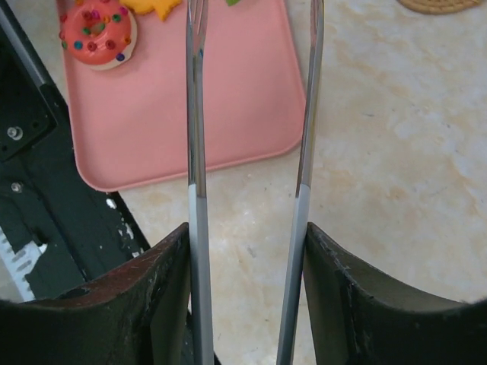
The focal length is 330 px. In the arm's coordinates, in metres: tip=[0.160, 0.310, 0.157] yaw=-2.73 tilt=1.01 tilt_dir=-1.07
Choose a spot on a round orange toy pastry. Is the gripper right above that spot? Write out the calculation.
Round orange toy pastry: pixel (97, 34)
Spot straight below the gripper: (274, 229)
Offset right in the picture: about -0.160 m
Offset up in the picture: about 0.178 m
Picture right, in the arm's axes = (cos(yaw), sin(yaw)) = (cos(-2.73), sin(-2.73)) = (-0.916, -0.400)
Picture up, in the arm's axes = (-sin(yaw), cos(yaw)) = (0.400, -0.916)
Move = offset right * picture right + offset up * picture up = -0.160 * (-0.916, -0.400) + 0.178 * (0.400, -0.916) = (0.218, -0.099) m
Target = tip + move = (0.160, 0.310) + (0.218, -0.099) = (0.378, 0.211) m
Distance to move = sqrt(0.218^2 + (-0.099)^2) = 0.239 m
Lined up (within 0.02 m)? 0.239 >= 0.02, so no
